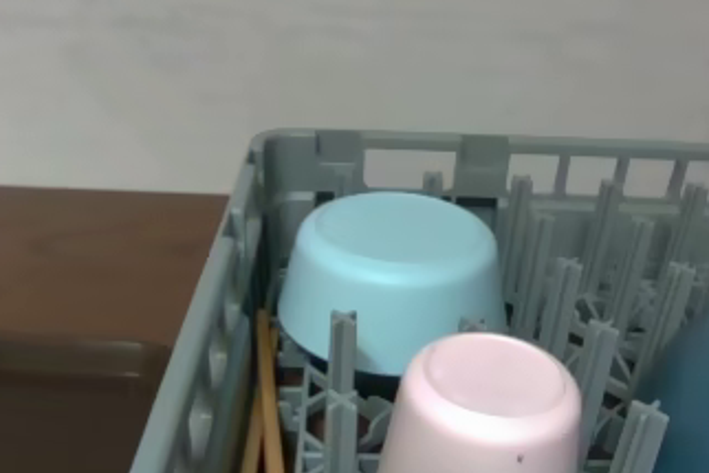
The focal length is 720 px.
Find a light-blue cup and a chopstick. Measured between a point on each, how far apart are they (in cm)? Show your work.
Light-blue cup: pixel (397, 249), depth ≈ 32.9 cm
Chopstick: pixel (274, 467), depth ≈ 30.5 cm
Difference across the image ≈ 10.9 cm
Depth difference = 32.9 - 30.5 = 2.4 cm
Distance = sqrt(difference across the image^2 + depth difference^2) = sqrt(10.9^2 + 2.4^2) = 11.2 cm
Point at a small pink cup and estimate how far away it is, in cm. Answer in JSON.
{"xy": [485, 425], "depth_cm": 20.8}
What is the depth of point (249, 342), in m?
0.353
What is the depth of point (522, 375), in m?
0.227
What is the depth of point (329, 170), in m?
0.462
